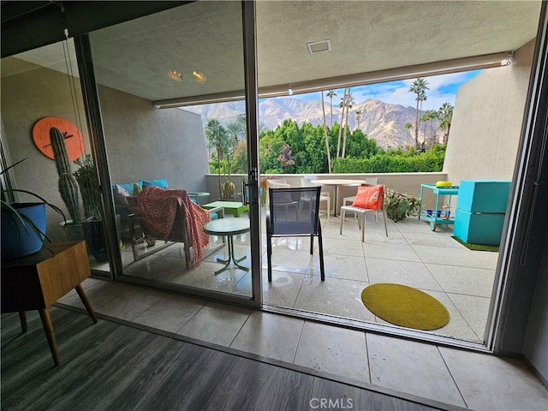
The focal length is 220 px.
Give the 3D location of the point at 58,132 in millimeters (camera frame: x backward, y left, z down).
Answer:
(-2262, 2231, -758)

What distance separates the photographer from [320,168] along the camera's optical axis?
9250 millimetres

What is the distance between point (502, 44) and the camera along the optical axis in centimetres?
277

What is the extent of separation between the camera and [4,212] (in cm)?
122

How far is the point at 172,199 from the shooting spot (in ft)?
6.62

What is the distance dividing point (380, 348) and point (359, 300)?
1.69ft

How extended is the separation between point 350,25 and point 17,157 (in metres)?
3.82

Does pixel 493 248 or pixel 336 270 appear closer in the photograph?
pixel 336 270

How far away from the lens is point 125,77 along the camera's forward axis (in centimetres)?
194

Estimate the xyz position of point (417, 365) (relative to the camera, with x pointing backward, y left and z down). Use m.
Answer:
(-1.28, -0.84, 0.94)

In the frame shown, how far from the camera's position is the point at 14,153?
7.70ft

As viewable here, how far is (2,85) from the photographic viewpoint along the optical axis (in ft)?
7.06

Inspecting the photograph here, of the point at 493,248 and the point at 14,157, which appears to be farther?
the point at 493,248

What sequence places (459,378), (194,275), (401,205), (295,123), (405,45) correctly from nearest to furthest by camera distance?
(459,378) < (194,275) < (405,45) < (401,205) < (295,123)

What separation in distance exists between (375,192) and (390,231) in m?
0.88

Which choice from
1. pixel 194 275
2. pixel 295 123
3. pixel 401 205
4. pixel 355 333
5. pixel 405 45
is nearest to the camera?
pixel 355 333

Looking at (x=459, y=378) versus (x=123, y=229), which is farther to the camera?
(x=123, y=229)

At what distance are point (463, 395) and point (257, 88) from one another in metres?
2.15

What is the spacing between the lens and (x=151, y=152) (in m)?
2.02

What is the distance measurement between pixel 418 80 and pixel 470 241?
10.5m

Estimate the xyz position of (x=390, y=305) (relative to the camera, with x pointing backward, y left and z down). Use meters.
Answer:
(-1.83, -0.97, 0.84)

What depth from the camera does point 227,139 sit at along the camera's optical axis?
5.63 feet

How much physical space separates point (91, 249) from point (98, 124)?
134cm
